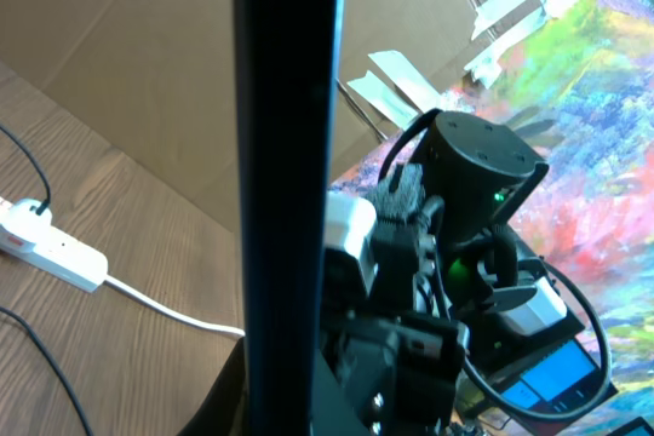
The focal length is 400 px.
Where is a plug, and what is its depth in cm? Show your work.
Position in the image: (21, 231)
Endpoints: (9, 250), (40, 204)
Apparent span = √((40 - 9)² + (250 - 204)²) = 55 px
Real span ≈ 6.8 cm
Depth = focal length × real span / apparent span = 400 × 6.8 / 55 = 49.5 cm
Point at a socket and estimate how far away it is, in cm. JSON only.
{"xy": [72, 260], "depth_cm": 54.1}
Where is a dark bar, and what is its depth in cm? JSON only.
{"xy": [287, 32], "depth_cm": 4.1}
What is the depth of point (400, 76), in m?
0.842
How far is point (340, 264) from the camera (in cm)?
15.4
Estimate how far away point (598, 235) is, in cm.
119.9
